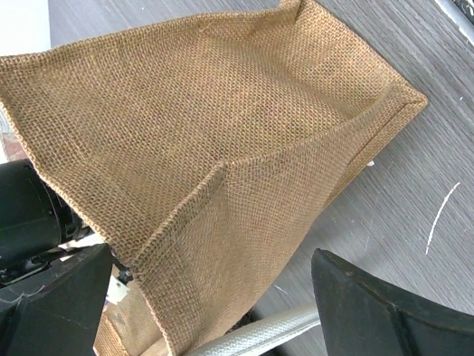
Query: How far must the end effector move forward until its tips are level with the bag at pixel (199, 136)? Round it. Don't use digits.
Result: Eight centimetres.
